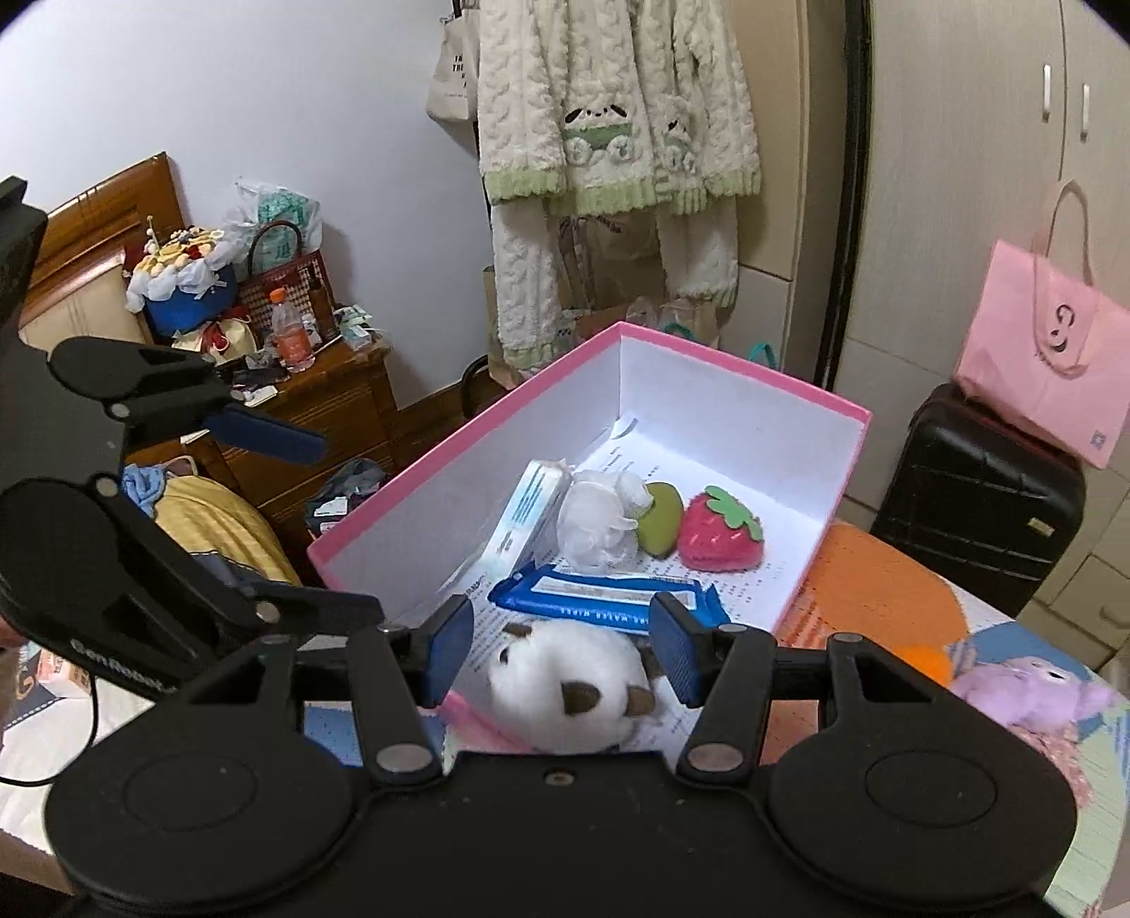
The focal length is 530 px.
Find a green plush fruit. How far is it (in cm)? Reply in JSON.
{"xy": [661, 529], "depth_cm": 34.7}
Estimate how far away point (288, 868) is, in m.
0.034
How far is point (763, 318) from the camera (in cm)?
114.4
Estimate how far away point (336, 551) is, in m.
0.260
